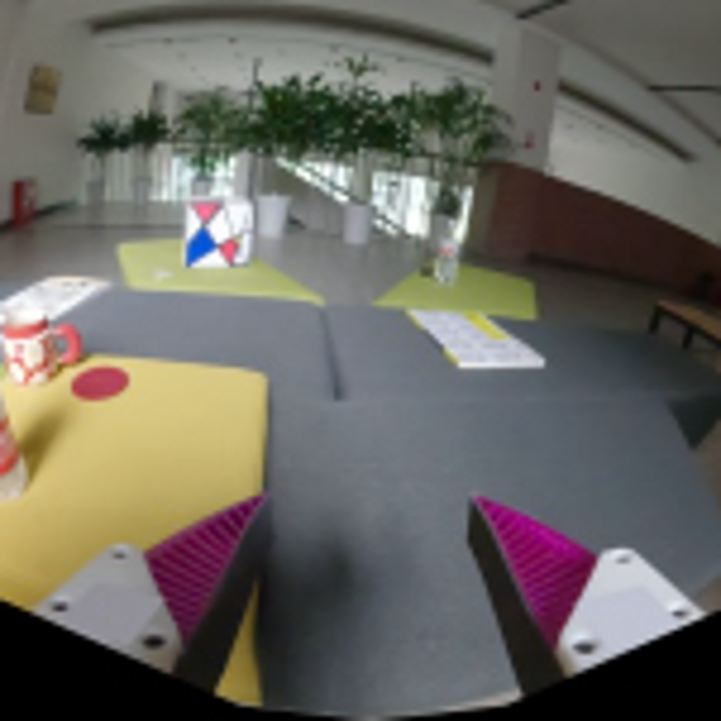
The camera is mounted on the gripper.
Input: camera to the spot at pixel (83, 508) distance pls
1: 51.6 cm 2: 31.9 cm
Output: 2
Input: In this picture, how far from the camera is the spot at pixel (64, 398)?
1: 94.8 cm 2: 45.7 cm
Output: 2
Input: Ranking the spot at pixel (675, 169) and the spot at pixel (465, 179) by distance from the camera, which comes out farther?
1: the spot at pixel (675, 169) 2: the spot at pixel (465, 179)
Output: 1
Input: In this photo, does the spot at pixel (413, 370) lie less than 160 cm from the point the shot was taken from?
1: Yes 2: No
Output: 1
Input: What's the 3D distance the spot at pixel (675, 169) to the spot at pixel (465, 179)?
1: 579.2 cm 2: 834.2 cm 3: 1730.0 cm 4: 1201.3 cm
Output: 1
Input: What distance separates the spot at pixel (632, 35) from the camera?
1: 257.6 cm 2: 522.8 cm 3: 127.0 cm
Output: 1
Input: What distance is the spot at pixel (475, 632) from the camera at?
1: 58.6 cm 2: 16.4 cm 3: 31.0 cm
Output: 3
Input: Tell me the distance between the spot at pixel (475, 632) and the spot at pixel (632, 35).
1: 784.9 cm 2: 334.5 cm 3: 512.4 cm
Output: 3
